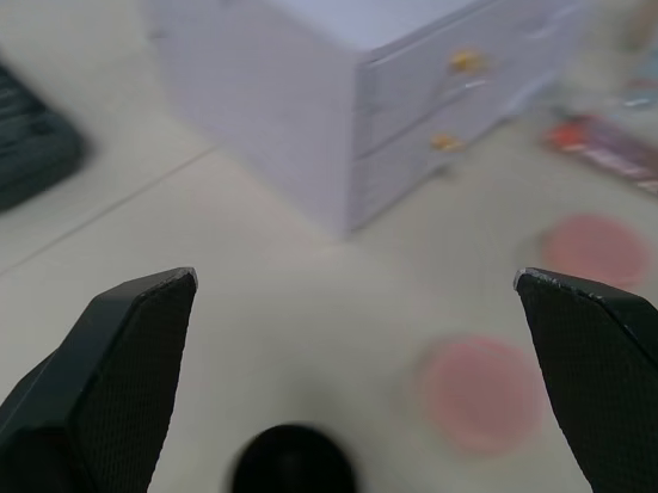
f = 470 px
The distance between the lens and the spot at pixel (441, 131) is 0.28 metres.
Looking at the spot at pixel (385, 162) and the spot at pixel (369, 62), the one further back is the spot at pixel (385, 162).
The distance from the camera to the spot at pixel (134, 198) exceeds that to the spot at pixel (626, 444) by 0.24 metres.
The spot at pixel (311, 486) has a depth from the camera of 0.18 metres.
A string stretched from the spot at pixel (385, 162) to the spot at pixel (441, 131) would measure 0.05 metres.
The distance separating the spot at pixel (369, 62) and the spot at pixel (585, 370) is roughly 0.16 metres.
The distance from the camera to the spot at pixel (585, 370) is 0.08 metres.
